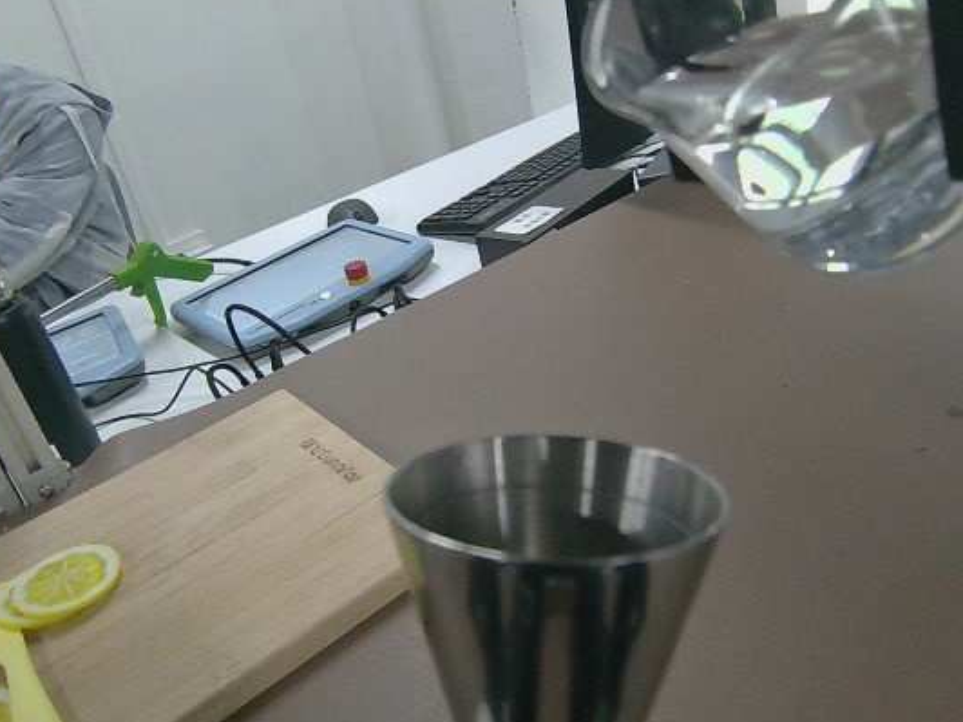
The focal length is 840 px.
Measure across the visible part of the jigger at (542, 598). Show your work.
True span ≈ 3.6 cm
Opposite edges: (415, 598), (694, 598)
Span in the image = 694 - 415 = 279 px
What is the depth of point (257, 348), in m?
0.95
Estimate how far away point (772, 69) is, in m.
0.13
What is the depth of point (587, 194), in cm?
103.6
